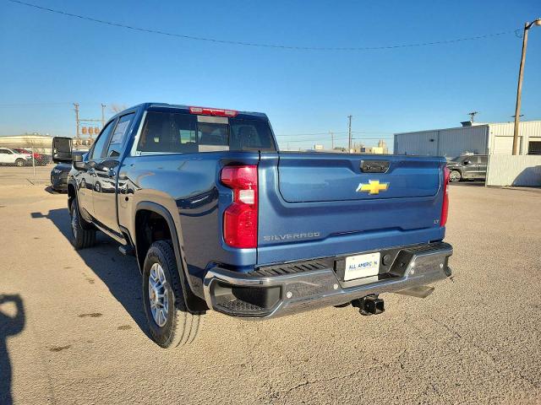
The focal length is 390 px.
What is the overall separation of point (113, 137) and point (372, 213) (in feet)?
11.2

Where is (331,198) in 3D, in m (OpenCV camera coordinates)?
(0.40, -0.02, 2.56)

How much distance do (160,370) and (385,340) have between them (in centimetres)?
182

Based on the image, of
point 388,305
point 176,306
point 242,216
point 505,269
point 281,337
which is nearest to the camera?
point 242,216

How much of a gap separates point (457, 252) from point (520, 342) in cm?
318

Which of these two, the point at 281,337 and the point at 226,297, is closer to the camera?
the point at 226,297

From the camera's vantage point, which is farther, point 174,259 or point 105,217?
point 105,217

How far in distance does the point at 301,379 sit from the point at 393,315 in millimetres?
1467

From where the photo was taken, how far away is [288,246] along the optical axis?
245 centimetres

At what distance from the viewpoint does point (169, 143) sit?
13.9 ft

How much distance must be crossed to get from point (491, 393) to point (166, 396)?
2.10 m

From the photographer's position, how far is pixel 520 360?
2945 millimetres

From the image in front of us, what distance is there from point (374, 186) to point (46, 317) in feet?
10.5

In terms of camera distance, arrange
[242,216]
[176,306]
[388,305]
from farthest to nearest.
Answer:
[388,305]
[176,306]
[242,216]

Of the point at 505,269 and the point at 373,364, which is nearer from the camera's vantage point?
the point at 373,364

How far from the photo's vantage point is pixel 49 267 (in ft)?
17.7

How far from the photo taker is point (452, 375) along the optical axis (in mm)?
2754

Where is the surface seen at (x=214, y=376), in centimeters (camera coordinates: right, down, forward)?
(-39, 122, 275)

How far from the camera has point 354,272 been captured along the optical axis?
2756 mm

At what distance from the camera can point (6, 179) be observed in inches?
825

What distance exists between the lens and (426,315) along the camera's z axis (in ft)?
12.4

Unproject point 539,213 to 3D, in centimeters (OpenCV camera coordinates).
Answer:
(760, 30, 1108)

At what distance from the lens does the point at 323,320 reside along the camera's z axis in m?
3.67
